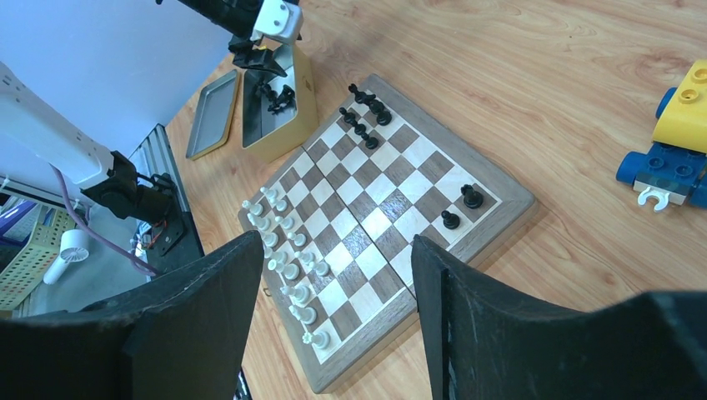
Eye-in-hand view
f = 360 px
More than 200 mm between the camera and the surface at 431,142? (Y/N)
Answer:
Y.
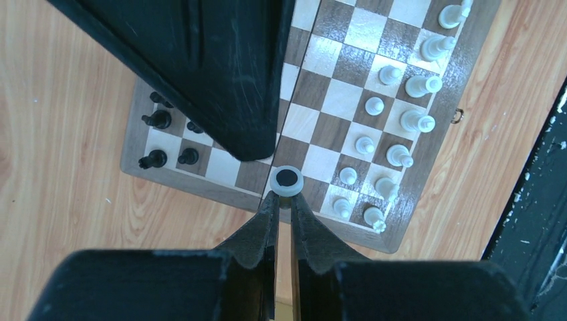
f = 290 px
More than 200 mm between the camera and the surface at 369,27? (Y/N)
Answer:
Y.
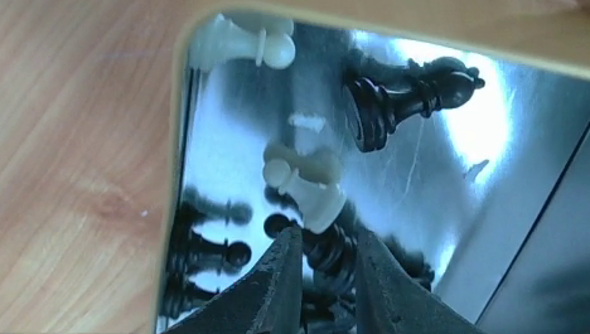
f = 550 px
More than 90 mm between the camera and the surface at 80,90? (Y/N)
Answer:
Y.
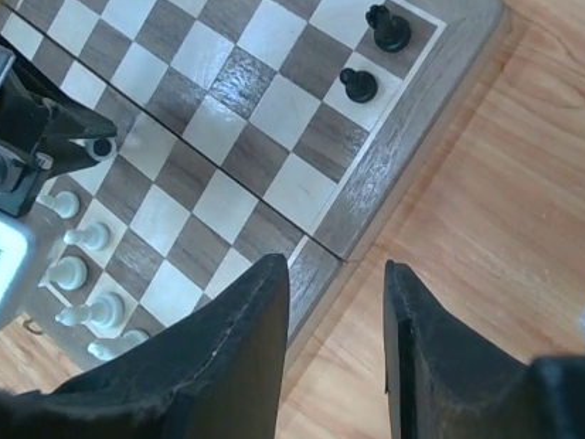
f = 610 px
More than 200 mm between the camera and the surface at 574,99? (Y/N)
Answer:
Y.
